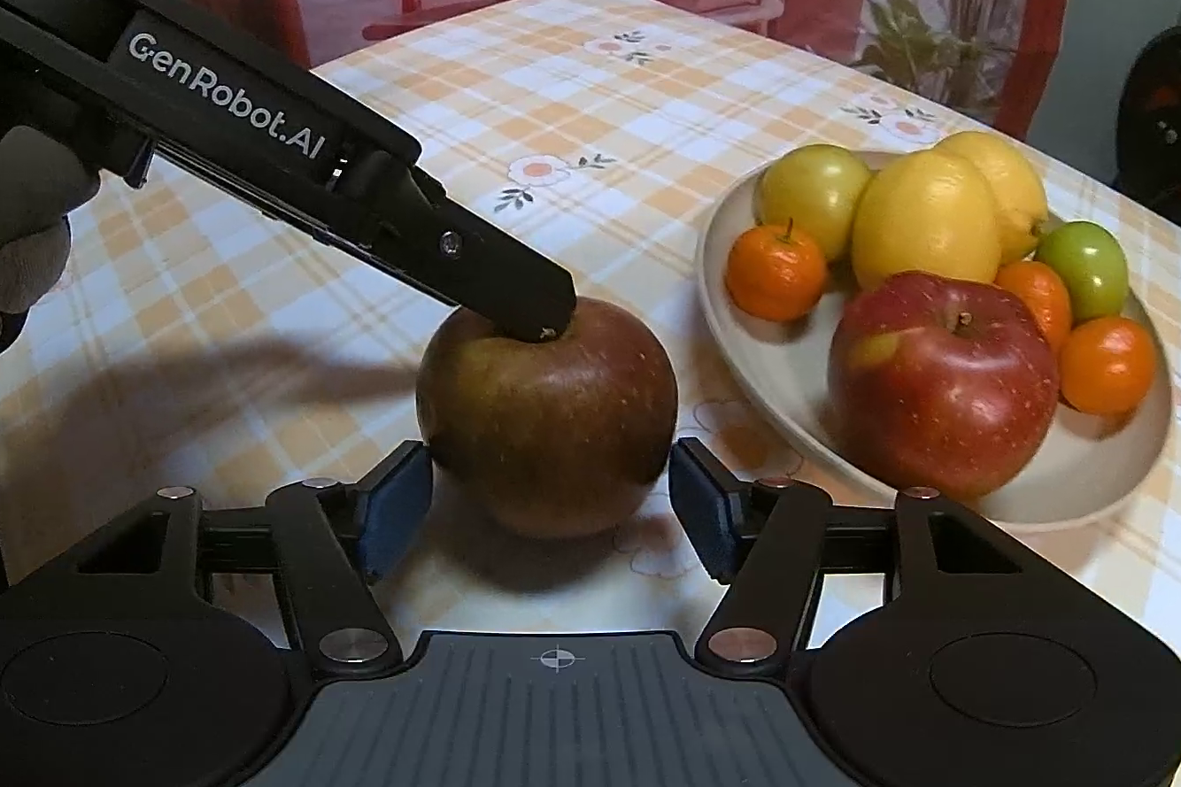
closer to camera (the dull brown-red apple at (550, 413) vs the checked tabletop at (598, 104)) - the dull brown-red apple
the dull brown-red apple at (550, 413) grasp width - 5.5 cm
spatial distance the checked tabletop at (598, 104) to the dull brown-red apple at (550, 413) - 28.2 cm
